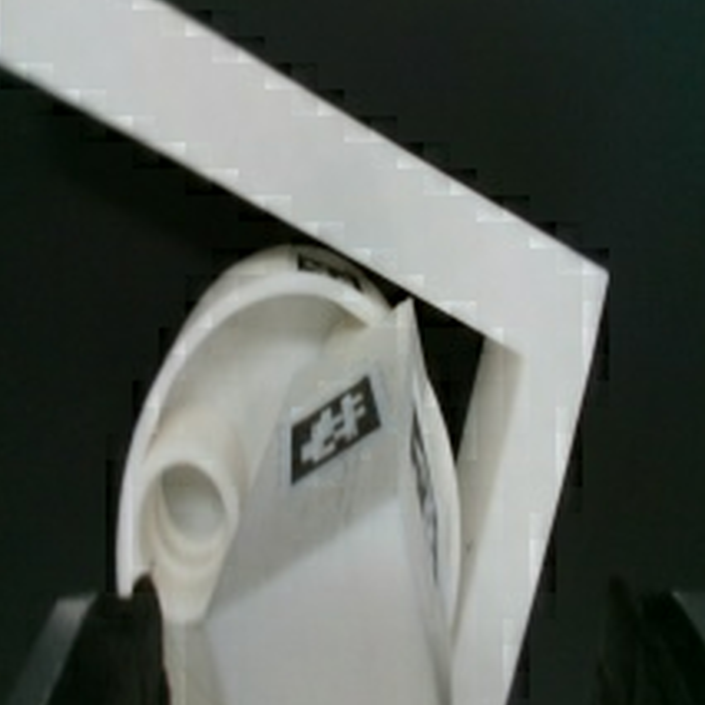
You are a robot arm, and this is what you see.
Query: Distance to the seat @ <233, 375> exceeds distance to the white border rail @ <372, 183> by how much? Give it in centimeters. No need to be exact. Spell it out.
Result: Two centimetres
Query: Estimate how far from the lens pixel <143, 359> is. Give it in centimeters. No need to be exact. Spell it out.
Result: Seventeen centimetres
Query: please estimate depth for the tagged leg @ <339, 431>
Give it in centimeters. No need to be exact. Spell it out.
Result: Eleven centimetres
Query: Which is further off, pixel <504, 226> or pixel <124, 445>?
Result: Pixel <124, 445>
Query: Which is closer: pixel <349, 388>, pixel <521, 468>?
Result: Pixel <349, 388>
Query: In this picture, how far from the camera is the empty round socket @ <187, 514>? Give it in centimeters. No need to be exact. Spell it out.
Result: Seventeen centimetres
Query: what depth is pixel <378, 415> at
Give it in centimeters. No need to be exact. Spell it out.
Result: Eleven centimetres
